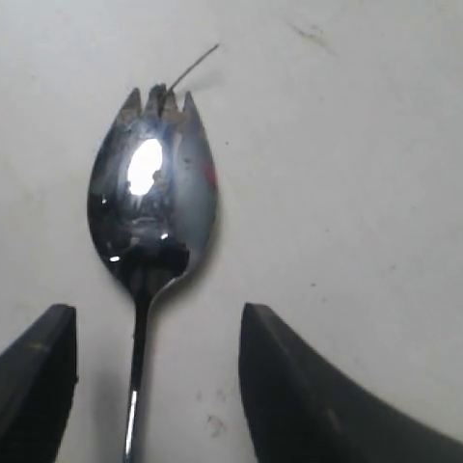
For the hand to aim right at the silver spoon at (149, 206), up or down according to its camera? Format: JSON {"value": "up"}
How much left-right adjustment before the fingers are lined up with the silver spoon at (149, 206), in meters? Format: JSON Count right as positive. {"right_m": -0.003}
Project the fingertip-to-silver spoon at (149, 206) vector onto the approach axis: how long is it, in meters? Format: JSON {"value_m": 0.028}
